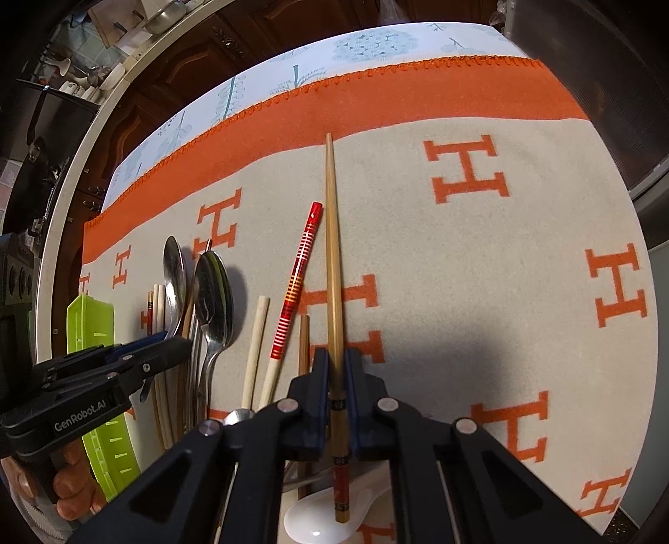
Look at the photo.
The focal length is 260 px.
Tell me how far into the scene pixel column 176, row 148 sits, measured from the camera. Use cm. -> The depth is 23.2 centimetres.
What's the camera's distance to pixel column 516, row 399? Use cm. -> About 9.7 centimetres.
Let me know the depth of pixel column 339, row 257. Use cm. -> Depth: 13.8 centimetres.
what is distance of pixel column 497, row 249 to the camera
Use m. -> Around 0.112 metres.
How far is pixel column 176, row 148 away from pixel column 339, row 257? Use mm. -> Approximately 265 millimetres.
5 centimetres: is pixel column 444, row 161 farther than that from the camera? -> yes
